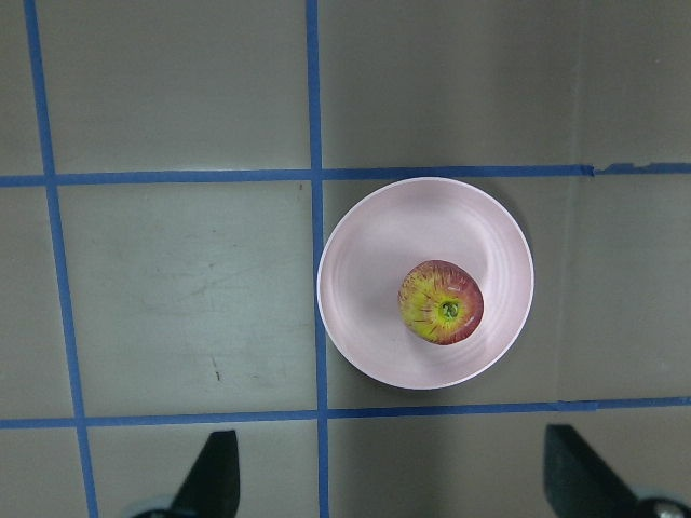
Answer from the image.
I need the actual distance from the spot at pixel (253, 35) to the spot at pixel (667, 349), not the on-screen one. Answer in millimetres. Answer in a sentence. The segment joining the spot at pixel (253, 35) and the spot at pixel (667, 349) has a length of 504 mm.
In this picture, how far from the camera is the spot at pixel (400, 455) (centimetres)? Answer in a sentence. In this image, the depth of the spot at pixel (400, 455) is roughly 52.0 cm.
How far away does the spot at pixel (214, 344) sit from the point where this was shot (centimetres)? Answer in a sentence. Seen from the camera, the spot at pixel (214, 344) lies at a depth of 49.0 cm.
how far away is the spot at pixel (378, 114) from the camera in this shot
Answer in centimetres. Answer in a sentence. The spot at pixel (378, 114) appears at a camera distance of 45.3 cm.
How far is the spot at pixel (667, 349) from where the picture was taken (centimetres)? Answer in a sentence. The depth of the spot at pixel (667, 349) is 50.7 cm.
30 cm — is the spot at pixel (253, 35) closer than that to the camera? Nope.
